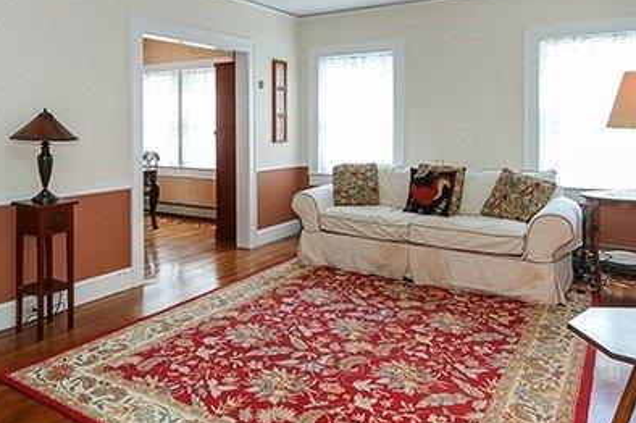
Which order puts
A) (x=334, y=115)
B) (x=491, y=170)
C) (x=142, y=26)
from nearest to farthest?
(x=142, y=26) → (x=491, y=170) → (x=334, y=115)

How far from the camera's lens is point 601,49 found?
5080 millimetres

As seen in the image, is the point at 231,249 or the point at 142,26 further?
the point at 231,249

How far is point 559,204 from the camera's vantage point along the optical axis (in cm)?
438

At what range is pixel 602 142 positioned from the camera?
5.13 m

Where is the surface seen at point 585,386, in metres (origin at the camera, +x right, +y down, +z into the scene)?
(1.27, 0.83, 2.89)

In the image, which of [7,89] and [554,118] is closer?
[7,89]

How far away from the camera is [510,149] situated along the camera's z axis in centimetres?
553

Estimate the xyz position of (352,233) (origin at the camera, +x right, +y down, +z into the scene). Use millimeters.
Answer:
(288, 182, 4928)

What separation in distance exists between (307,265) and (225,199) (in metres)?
1.50

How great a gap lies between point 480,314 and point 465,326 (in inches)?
12.2

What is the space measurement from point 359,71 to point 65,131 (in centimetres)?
365

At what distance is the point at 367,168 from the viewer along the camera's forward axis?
548cm

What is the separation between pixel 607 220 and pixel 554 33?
1.72m

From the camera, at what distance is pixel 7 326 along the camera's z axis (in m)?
3.49

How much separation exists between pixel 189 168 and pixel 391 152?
3037 mm

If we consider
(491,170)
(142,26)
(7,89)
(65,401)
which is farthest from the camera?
(491,170)

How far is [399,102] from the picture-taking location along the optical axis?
6.03 metres

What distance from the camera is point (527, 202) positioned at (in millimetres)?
4596

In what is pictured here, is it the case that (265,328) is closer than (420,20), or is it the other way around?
(265,328)

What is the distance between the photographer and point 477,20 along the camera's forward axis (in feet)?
18.2

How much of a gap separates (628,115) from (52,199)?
10.2ft

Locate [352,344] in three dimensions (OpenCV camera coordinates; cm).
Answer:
(19, 76, 333)
